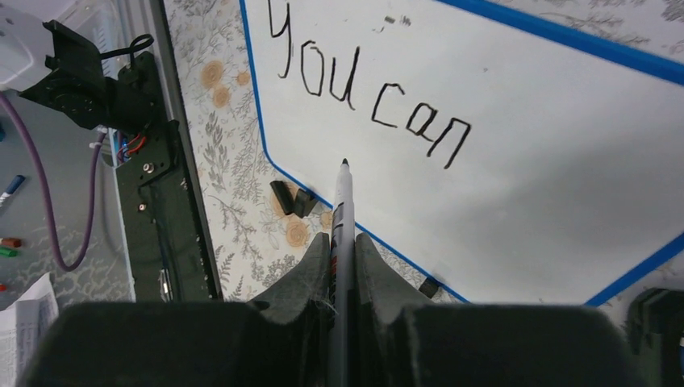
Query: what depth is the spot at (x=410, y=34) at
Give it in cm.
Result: 18.6
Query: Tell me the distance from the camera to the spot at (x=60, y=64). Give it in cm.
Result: 35.5
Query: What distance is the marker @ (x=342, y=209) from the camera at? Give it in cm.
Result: 15.5
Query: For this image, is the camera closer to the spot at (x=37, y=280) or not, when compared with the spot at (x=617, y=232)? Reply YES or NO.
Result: NO
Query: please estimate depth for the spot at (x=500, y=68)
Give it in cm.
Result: 16.5
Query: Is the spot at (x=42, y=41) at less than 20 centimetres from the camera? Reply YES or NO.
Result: NO
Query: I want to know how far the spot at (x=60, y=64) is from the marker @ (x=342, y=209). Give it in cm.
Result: 38.2
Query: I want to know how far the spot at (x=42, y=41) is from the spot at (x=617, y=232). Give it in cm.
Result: 50.3
